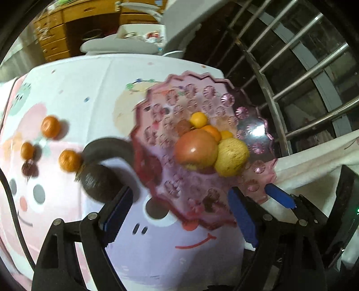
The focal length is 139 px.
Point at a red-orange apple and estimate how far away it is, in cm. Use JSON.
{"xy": [196, 149], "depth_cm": 19.5}
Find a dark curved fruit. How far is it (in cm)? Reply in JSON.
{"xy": [100, 183], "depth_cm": 16.1}
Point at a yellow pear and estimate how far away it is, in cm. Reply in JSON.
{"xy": [232, 156], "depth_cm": 20.1}
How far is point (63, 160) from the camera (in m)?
0.160
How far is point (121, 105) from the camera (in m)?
0.246
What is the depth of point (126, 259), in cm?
17.5
